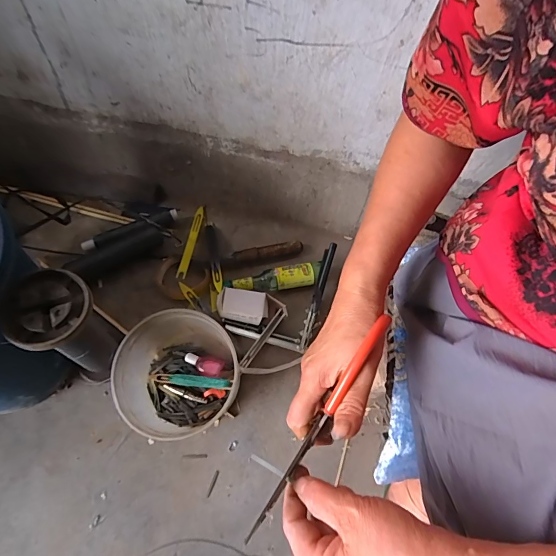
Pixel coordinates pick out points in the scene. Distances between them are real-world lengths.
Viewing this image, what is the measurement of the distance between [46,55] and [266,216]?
1.377 feet

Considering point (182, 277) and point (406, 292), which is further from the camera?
point (182, 277)

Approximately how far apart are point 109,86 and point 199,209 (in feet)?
0.803

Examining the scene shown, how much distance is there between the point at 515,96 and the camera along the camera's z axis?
196 mm

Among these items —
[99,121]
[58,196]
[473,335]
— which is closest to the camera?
[473,335]

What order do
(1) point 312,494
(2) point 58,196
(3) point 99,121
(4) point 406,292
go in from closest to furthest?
(1) point 312,494 → (4) point 406,292 → (3) point 99,121 → (2) point 58,196

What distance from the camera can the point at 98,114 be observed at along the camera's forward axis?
2.076 feet

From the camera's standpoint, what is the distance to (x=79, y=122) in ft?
2.113

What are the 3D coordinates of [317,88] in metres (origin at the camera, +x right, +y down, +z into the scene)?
(0.055, -0.264, 0.517)

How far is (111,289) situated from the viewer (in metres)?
0.641

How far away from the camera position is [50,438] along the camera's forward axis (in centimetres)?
54.2

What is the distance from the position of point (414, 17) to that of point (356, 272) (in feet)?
1.043

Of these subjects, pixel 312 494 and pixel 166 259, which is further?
pixel 166 259

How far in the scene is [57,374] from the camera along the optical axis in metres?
0.552

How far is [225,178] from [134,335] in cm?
32.9

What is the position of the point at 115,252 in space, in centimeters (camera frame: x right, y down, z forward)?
(-28.2, -4.4, 64.4)

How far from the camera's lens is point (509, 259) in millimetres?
288

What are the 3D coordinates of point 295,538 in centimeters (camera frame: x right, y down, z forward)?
(1.2, 17.8, 25.4)

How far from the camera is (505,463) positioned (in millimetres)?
262

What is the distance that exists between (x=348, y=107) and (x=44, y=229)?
57.3 cm

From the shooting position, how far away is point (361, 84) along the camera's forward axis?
0.502 meters

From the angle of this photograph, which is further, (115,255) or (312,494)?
(115,255)

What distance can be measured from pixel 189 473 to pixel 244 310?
0.810 ft
